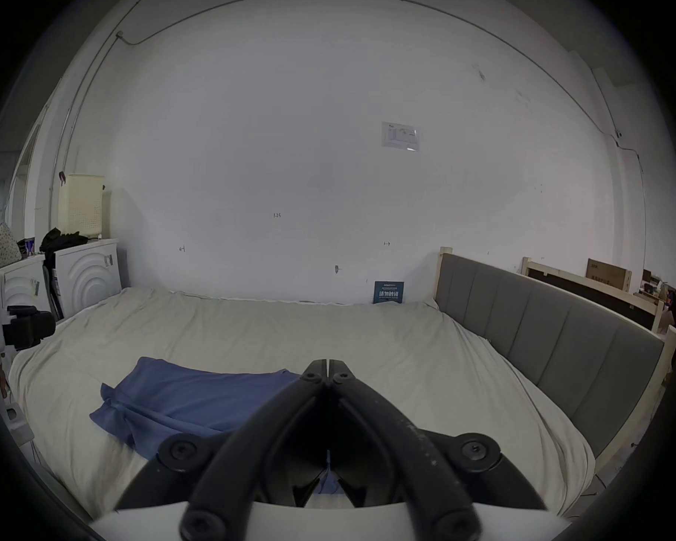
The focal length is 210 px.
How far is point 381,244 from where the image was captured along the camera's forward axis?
1155mm

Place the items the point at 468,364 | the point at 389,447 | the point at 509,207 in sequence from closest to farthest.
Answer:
1. the point at 389,447
2. the point at 468,364
3. the point at 509,207

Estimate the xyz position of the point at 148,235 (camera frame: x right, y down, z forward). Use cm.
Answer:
(-129.9, -24.0, 104.5)

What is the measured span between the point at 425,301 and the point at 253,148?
132.3 cm

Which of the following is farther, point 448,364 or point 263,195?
point 263,195

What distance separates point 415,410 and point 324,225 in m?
0.945

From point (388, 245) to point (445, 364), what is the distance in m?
0.735

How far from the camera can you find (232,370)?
51.1 centimetres

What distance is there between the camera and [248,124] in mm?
959

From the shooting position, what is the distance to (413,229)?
45.18 inches

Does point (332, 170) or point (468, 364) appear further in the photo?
point (332, 170)

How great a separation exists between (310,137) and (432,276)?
3.527ft

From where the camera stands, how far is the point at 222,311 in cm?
88.8

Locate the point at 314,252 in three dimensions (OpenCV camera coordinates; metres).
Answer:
(-0.126, -0.096, 1.142)

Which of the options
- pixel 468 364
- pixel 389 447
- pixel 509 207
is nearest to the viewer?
pixel 389 447

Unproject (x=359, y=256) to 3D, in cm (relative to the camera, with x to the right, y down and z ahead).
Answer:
(12.0, -7.5, 116.2)

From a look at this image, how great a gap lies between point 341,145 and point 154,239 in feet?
4.382

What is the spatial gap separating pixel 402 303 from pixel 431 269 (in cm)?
27.2

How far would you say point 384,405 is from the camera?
0.066 m

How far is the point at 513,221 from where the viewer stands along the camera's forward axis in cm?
117.4

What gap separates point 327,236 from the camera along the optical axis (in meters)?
1.128

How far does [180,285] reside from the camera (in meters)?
1.127
